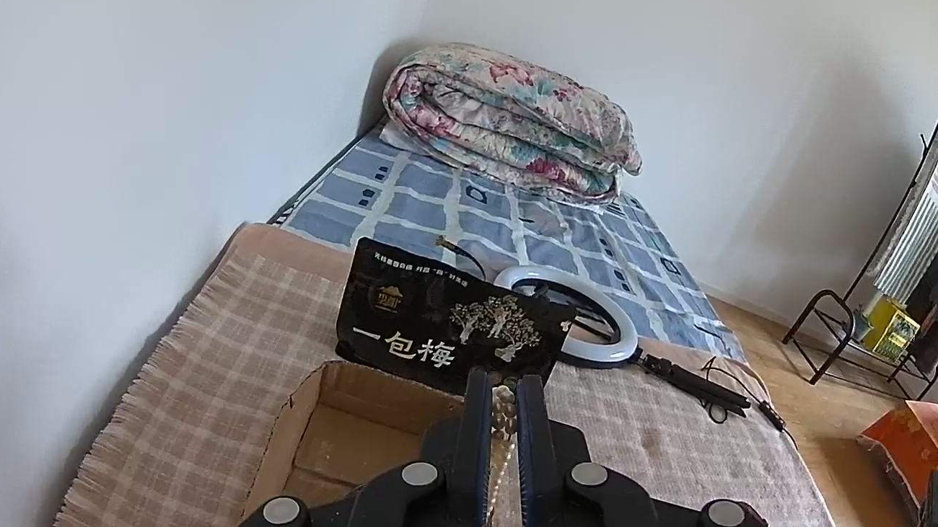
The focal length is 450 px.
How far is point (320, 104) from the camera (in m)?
0.735
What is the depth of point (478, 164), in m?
1.195
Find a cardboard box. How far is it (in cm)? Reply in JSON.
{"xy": [353, 422], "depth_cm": 39.2}
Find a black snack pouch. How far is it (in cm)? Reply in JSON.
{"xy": [417, 318], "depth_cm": 44.8}
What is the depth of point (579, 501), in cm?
7.2
